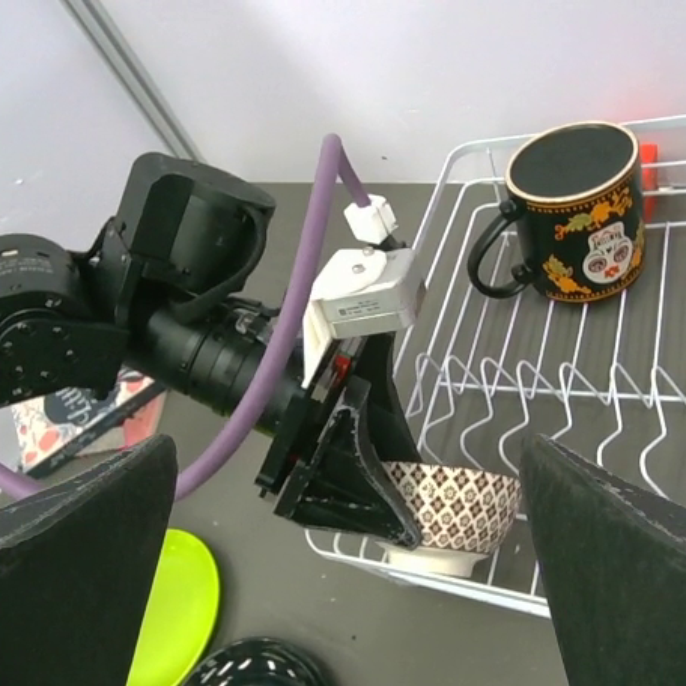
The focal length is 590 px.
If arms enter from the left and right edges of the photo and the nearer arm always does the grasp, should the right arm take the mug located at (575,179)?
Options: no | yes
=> yes
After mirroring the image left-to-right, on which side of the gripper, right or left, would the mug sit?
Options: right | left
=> left
